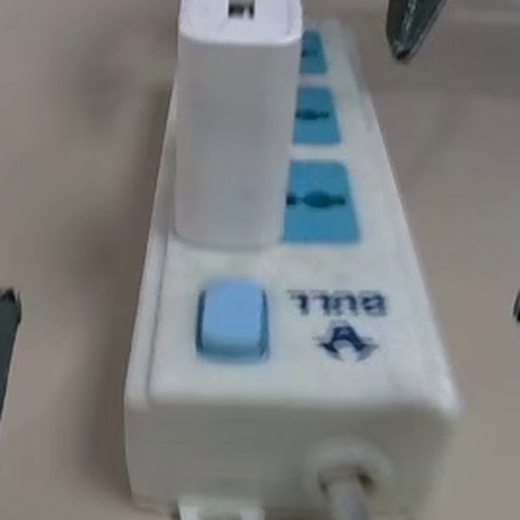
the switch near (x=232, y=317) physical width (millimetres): 12
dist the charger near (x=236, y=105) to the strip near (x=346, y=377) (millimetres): 51
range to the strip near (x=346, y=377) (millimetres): 131
